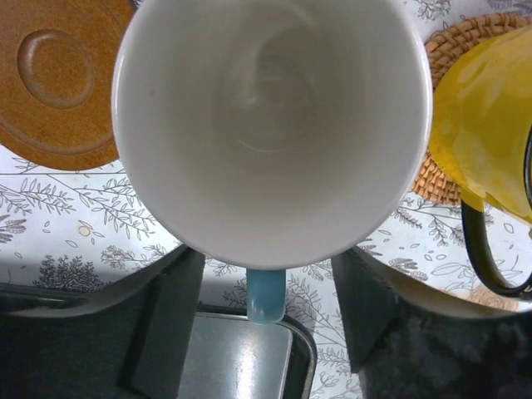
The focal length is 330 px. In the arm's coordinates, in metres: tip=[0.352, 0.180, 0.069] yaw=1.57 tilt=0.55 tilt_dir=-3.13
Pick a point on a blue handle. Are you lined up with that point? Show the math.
Blue handle: at (266, 298)
Going straight down, the gripper lands at: (267, 243)
Gap right in the picture ~ 0.000 m
Gap up in the picture ~ 0.001 m
Picture right, in the arm's axes = (cos(yaw), sin(yaw)) = (cos(1.57), sin(1.57)) = (0.001, 1.000)
Picture up, in the arm's axes = (-sin(yaw), cos(yaw)) = (-1.000, 0.001)
Move = gap right * picture right + gap up * picture up = 0.000 * (0.001, 1.000) + 0.001 * (-1.000, 0.001) = (-0.001, 0.000) m
Target = tip + move = (0.352, 0.180) + (-0.001, 0.000) = (0.351, 0.180) m
Length of the move = sqrt((-0.001)**2 + 0.000**2) = 0.001 m
Lined up (within 0.02 m)? 0.001 < 0.02, so yes
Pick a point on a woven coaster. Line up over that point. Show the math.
Woven coaster: at (432, 178)
Going straight down, the gripper lands at: (267, 243)
Gap right in the picture ~ 0.099 m
Gap up in the picture ~ 0.016 m
Picture right, in the arm's axes = (cos(yaw), sin(yaw)) = (cos(1.57), sin(1.57)) = (0.001, 1.000)
Picture up, in the arm's axes = (-sin(yaw), cos(yaw)) = (-1.000, 0.001)
Move = gap right * picture right + gap up * picture up = 0.099 * (0.001, 1.000) + 0.016 * (-1.000, 0.001) = (-0.016, 0.099) m
Target = tip + move = (0.352, 0.180) + (-0.016, 0.099) = (0.336, 0.279) m
Length of the move = sqrt((-0.016)**2 + 0.099**2) = 0.100 m
Lined up before moving (within 0.02 m)? 0.100 >= 0.02, so no
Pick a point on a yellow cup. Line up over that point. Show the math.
Yellow cup: at (482, 109)
Going straight down, the gripper lands at: (267, 243)
Gap right in the picture ~ 0.087 m
Gap up in the picture ~ 0.059 m
Picture right, in the arm's axes = (cos(yaw), sin(yaw)) = (cos(1.57), sin(1.57)) = (0.001, 1.000)
Picture up, in the arm's axes = (-sin(yaw), cos(yaw)) = (-1.000, 0.001)
Move = gap right * picture right + gap up * picture up = 0.087 * (0.001, 1.000) + 0.059 * (-1.000, 0.001) = (-0.059, 0.087) m
Target = tip + move = (0.352, 0.180) + (-0.059, 0.087) = (0.293, 0.267) m
Length of the move = sqrt((-0.059)**2 + 0.087**2) = 0.105 m
Lined up before moving (within 0.02 m)? 0.105 >= 0.02, so no
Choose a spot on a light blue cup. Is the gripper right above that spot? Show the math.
Light blue cup: at (270, 125)
Going straight down, the gripper lands at: (267, 243)
Gap right in the picture ~ 0.001 m
Gap up in the picture ~ 0.049 m
Picture right, in the arm's axes = (cos(yaw), sin(yaw)) = (cos(1.57), sin(1.57)) = (0.001, 1.000)
Picture up, in the arm's axes = (-sin(yaw), cos(yaw)) = (-1.000, 0.001)
Move = gap right * picture right + gap up * picture up = 0.001 * (0.001, 1.000) + 0.049 * (-1.000, 0.001) = (-0.049, 0.001) m
Target = tip + move = (0.352, 0.180) + (-0.049, 0.001) = (0.303, 0.181) m
Length of the move = sqrt((-0.049)**2 + 0.001**2) = 0.049 m
Lined up (within 0.02 m)? 0.049 >= 0.02, so no
